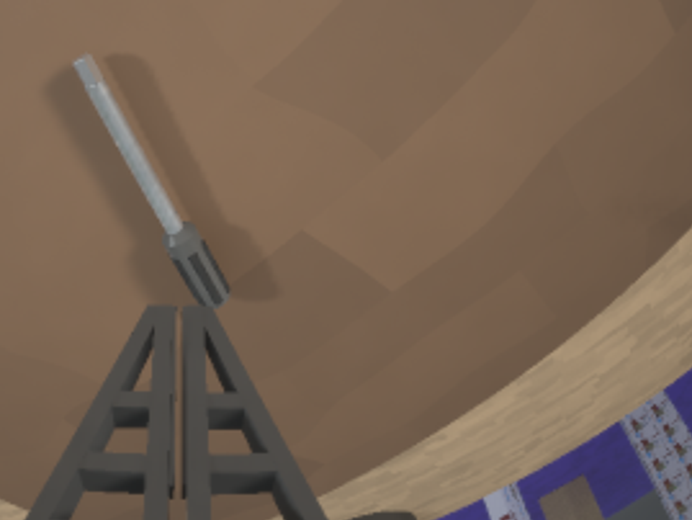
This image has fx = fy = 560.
Prompt: Please report the distance between the lens and the screwdriver at 178,232. (in centimeters) Digits only.
Response: 20.3

Prompt: Please report the distance between the lens and point 418,99. (in centimeters) Digits only.
Response: 20.5

Prompt: Please report the distance between the lens and point 639,45. (in centimeters) Digits only.
Response: 21.7

Prompt: Please report the distance between the lens and point 371,464. (in centimeters) Digits only.
Response: 37.8

